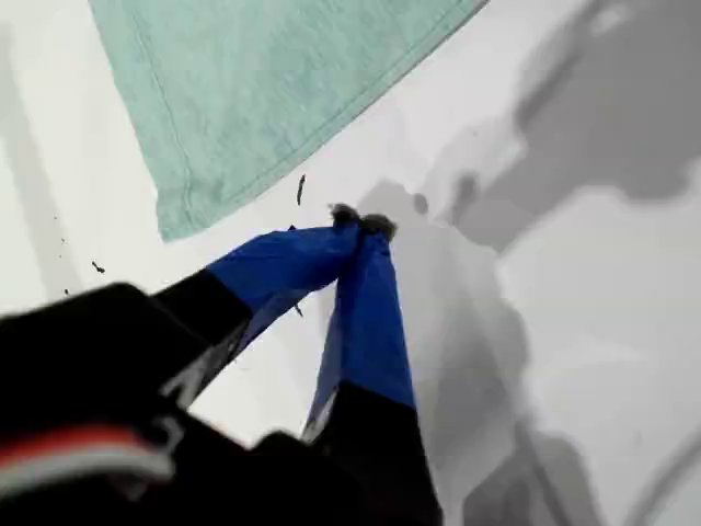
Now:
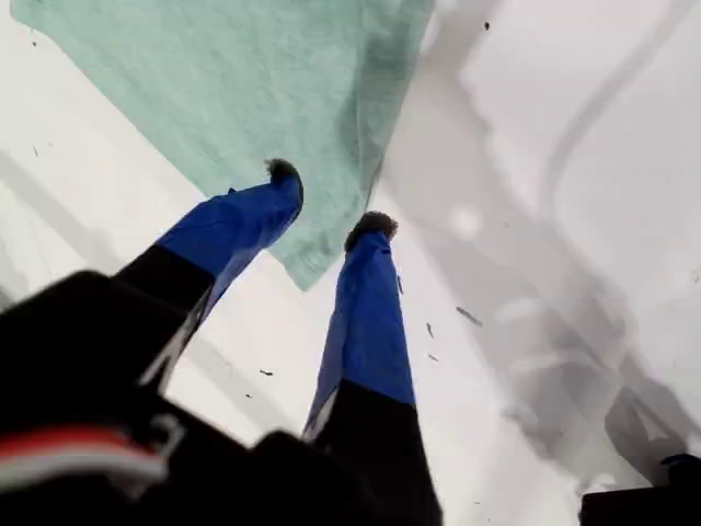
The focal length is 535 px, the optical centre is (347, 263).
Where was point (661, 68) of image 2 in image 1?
out of view
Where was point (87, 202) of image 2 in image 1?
out of view
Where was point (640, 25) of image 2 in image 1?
out of view
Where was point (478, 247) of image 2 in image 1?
[400, 200]
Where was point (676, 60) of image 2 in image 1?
out of view
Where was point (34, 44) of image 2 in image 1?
out of view
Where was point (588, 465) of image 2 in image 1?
out of view
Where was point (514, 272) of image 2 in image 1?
[430, 251]
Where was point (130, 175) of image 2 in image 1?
out of view
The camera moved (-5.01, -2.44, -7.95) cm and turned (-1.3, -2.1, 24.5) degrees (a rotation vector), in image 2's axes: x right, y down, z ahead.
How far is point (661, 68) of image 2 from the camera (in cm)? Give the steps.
Same point in image 1: out of view, so can't triangulate
Depth ≈ 19.6 cm
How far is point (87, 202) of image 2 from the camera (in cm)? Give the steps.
Same point in image 1: out of view, so can't triangulate
Depth ≈ 39.9 cm
